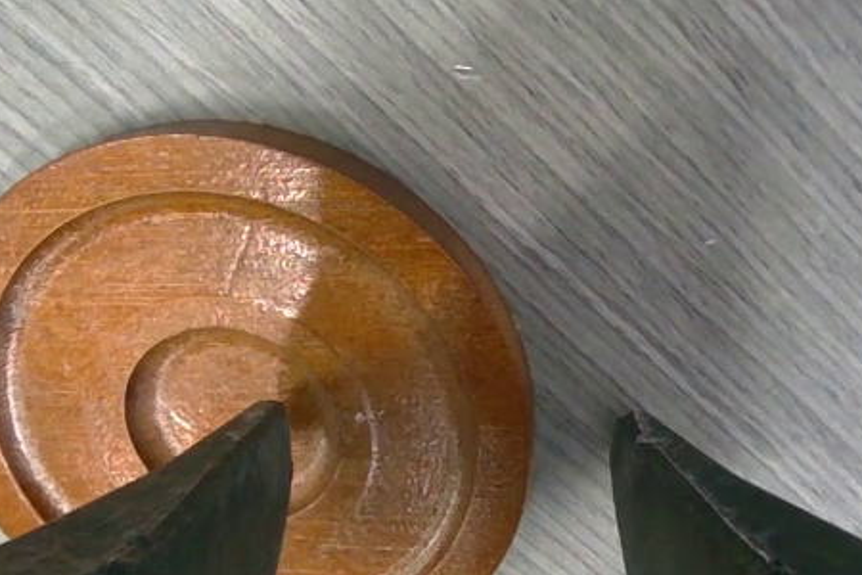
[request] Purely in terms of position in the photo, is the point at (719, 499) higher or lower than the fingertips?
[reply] lower
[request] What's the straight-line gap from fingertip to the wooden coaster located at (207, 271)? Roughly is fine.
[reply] ~5cm
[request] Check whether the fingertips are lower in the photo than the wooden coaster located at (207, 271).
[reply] yes
